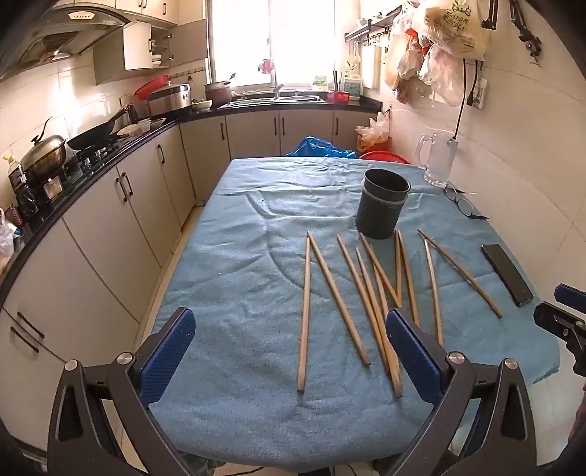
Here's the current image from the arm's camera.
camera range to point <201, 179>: 64 inches
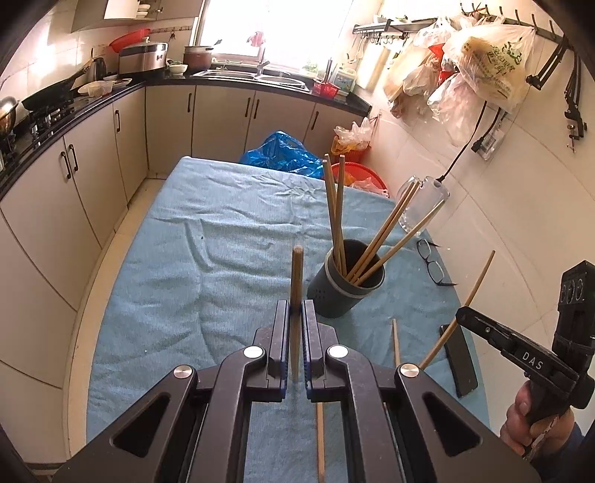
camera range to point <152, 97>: 38 inches
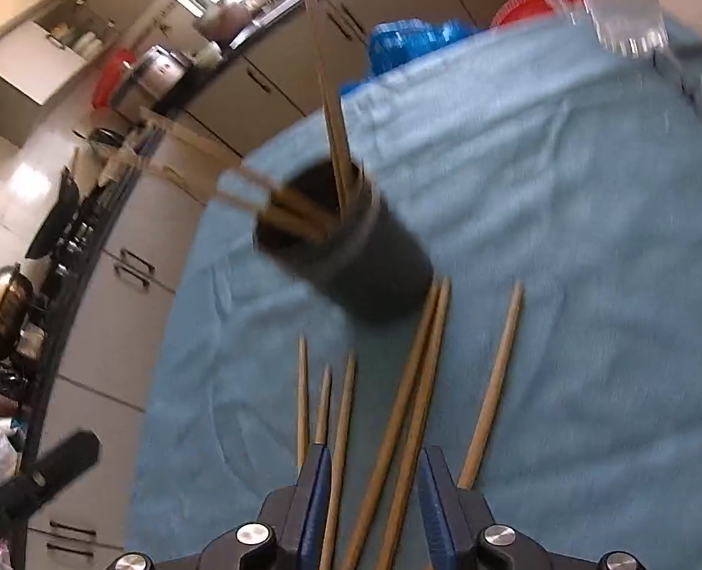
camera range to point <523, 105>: 13 inches
